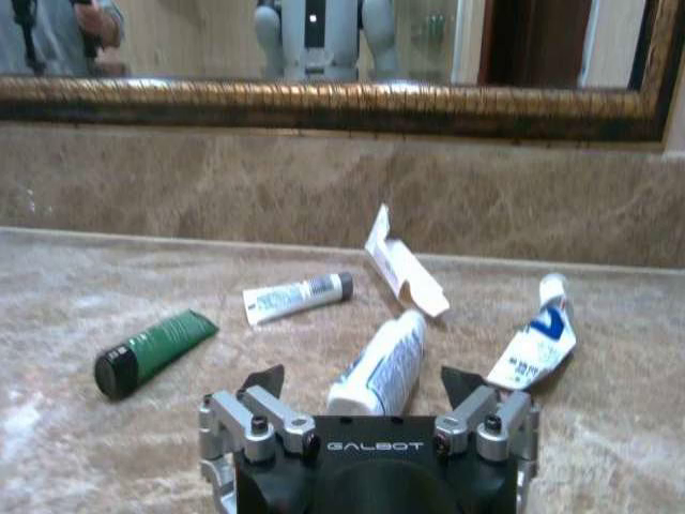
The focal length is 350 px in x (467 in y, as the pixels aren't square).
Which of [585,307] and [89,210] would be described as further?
[89,210]

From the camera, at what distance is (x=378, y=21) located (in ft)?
3.987

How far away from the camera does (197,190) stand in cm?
52.8

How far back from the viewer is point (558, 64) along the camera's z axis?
113.8 cm

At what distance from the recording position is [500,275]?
465 mm

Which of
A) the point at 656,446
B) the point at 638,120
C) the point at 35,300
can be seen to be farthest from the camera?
the point at 638,120

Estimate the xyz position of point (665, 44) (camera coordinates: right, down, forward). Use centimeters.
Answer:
(39.2, -20.2, 42.8)

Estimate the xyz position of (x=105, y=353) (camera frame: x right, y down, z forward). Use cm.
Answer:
(-17.1, 4.8, 24.7)

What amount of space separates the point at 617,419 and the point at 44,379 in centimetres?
42.5

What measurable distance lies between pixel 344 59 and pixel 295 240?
0.886 m

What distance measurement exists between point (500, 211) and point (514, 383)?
27.2cm

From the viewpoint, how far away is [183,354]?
0.297 meters

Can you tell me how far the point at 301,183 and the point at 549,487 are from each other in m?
0.406

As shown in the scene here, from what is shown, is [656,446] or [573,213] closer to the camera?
[656,446]

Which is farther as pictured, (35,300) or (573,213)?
(573,213)

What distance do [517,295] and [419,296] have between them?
0.146m

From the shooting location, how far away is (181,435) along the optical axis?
226 millimetres

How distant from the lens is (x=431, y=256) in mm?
518

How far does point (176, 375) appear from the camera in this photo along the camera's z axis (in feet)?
0.903

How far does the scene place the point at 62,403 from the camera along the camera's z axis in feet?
0.807

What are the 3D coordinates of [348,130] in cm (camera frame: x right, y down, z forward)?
(0.4, -14.0, 49.0)

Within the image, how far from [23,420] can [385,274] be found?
0.311 meters

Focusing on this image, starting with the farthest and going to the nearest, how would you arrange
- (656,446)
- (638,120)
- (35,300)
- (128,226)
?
(128,226), (638,120), (35,300), (656,446)
